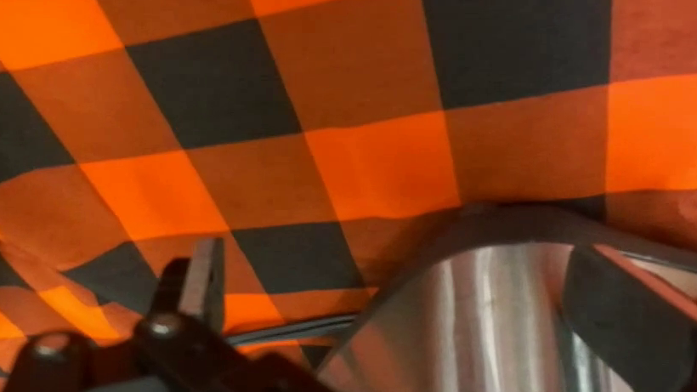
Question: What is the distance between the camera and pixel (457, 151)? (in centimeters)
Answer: Somewhere near 17.9 cm.

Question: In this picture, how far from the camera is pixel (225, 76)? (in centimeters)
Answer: Roughly 16.7 cm from the viewpoint.

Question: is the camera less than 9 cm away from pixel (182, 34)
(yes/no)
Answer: no

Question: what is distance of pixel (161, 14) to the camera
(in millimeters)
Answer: The camera is 155 mm from pixel (161, 14).

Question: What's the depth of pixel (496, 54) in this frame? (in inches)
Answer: 6.2 in.

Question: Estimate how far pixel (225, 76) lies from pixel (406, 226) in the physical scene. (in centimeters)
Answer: roughly 7.7 cm

